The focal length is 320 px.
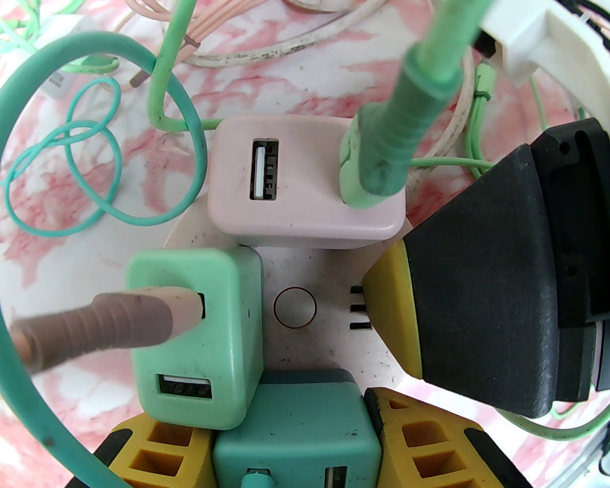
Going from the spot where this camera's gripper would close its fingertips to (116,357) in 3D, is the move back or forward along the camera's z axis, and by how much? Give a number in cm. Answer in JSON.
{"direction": "forward", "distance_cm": 4.0}

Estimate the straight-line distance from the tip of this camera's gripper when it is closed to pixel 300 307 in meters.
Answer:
0.032

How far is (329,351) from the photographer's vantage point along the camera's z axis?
0.360 ft

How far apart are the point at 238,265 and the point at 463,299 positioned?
0.050m

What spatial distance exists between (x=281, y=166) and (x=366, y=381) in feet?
0.265

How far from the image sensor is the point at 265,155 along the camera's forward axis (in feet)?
0.230

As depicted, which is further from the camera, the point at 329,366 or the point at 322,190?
the point at 329,366

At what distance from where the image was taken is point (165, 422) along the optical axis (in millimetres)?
64

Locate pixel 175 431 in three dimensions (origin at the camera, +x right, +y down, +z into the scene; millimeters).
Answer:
(-30, 46, 65)

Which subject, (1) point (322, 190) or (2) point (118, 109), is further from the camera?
(2) point (118, 109)

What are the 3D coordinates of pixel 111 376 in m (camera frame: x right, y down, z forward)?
(-0.093, 0.066, 0.131)

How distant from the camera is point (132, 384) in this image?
5.18 inches

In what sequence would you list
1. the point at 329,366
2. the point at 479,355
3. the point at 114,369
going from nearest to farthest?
1. the point at 479,355
2. the point at 329,366
3. the point at 114,369

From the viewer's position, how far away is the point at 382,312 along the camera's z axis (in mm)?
91

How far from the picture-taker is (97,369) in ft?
0.428

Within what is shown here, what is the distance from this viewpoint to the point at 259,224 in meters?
0.068

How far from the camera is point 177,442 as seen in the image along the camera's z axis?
0.064 metres

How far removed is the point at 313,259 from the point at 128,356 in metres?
0.101

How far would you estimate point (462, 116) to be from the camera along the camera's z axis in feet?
0.450

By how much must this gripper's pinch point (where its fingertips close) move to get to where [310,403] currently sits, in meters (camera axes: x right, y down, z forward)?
(0.009, -0.005, -0.016)

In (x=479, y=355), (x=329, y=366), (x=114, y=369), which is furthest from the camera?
(x=114, y=369)

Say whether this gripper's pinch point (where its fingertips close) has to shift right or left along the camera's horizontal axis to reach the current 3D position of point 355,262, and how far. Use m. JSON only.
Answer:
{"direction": "right", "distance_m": 0.026}

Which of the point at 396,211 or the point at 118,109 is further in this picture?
the point at 118,109

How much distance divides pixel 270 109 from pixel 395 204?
90 millimetres

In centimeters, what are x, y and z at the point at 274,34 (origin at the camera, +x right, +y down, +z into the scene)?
(-1.1, -10.7, 13.6)

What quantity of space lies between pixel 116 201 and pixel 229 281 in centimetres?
10.4

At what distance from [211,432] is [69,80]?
7.34 inches
